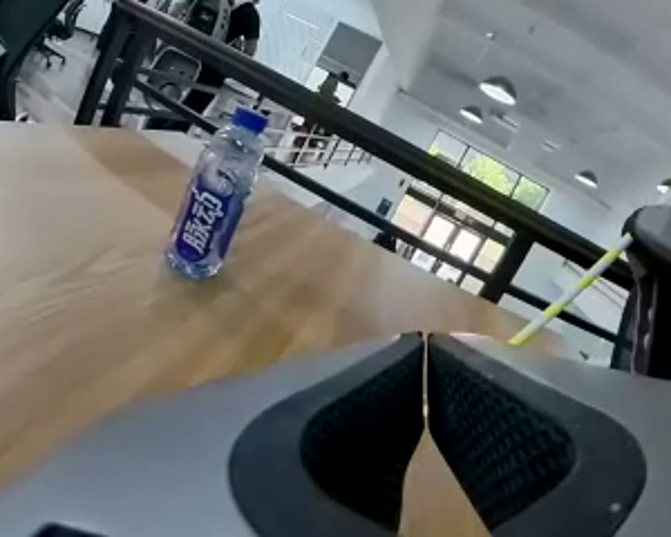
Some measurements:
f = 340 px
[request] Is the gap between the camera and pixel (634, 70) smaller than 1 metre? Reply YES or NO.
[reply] NO
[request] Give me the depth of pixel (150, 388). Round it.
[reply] 0.3 metres
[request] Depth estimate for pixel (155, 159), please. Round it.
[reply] 0.7 metres
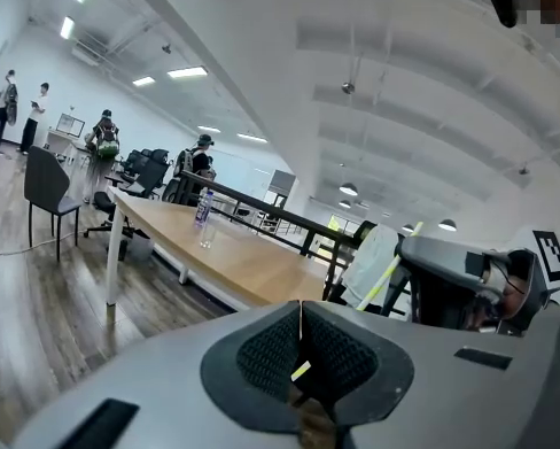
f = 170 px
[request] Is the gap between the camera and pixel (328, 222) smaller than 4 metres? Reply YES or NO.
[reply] NO
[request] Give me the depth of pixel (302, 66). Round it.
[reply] 2.5 metres
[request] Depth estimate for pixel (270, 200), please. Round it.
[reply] 6.4 metres
